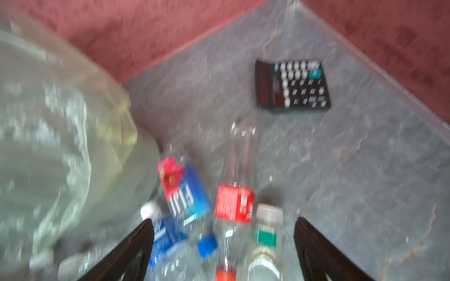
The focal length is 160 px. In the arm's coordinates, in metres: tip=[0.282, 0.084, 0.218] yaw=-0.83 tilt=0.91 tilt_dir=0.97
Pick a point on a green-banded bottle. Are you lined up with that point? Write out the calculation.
Green-banded bottle: at (265, 233)
Spot straight below the gripper: (255, 218)
Gap right in the image ≈ 0.015 m
Gap up in the image ≈ -0.019 m
Image right, in the arm's axes = (cos(yaw), sin(yaw)) = (cos(-0.83), sin(-0.83)) = (0.675, -0.738)
Image up, in the arm's axes = (-sin(yaw), cos(yaw)) = (0.738, 0.675)
Move = gap right × image right + gap up × image up = 0.015 × (0.675, -0.738) + (-0.019) × (0.738, 0.675) = (-0.004, -0.024) m
New position = tip + move = (0.282, 0.084) + (-0.004, -0.024) = (0.278, 0.060) m
Length of the move = √((-0.004)² + (-0.024)²) = 0.024 m
Lined up (within 0.02 m)? 0.024 ≥ 0.02, so no
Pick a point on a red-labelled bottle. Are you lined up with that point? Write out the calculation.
Red-labelled bottle: at (235, 203)
Spot straight below the gripper: (255, 218)
Gap right in the image ≈ -0.026 m
Gap up in the image ≈ 0.019 m
Image right, in the arm's axes = (cos(yaw), sin(yaw)) = (cos(-0.83), sin(-0.83)) = (0.675, -0.738)
Image up, in the arm's axes = (-sin(yaw), cos(yaw)) = (0.738, 0.675)
Move = gap right × image right + gap up × image up = -0.026 × (0.675, -0.738) + 0.019 × (0.738, 0.675) = (-0.004, 0.032) m
New position = tip + move = (0.282, 0.084) + (-0.004, 0.032) = (0.278, 0.116) m
Length of the move = √((-0.004)² + 0.032²) = 0.032 m
Lined up (within 0.02 m)? 0.032 ≥ 0.02, so no
